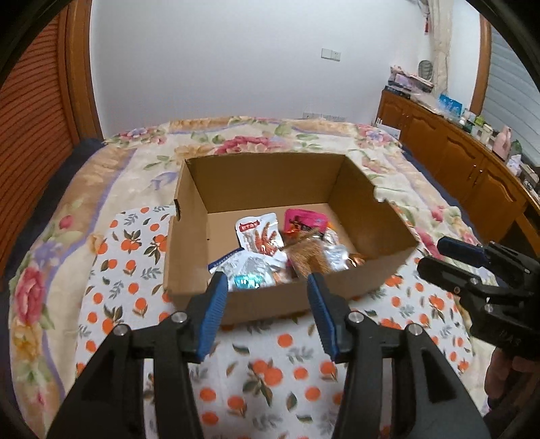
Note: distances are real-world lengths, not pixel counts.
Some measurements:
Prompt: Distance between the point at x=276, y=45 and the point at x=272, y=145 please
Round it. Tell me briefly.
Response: I get 1.15 m.

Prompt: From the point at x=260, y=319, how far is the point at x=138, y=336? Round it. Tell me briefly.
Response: About 0.22 m, straight-line.

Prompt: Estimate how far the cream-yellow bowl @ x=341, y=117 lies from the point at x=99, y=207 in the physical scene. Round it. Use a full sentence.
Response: I can't answer that: there isn't a cream-yellow bowl in the photo.

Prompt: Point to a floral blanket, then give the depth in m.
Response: x=235, y=141, 0.72 m

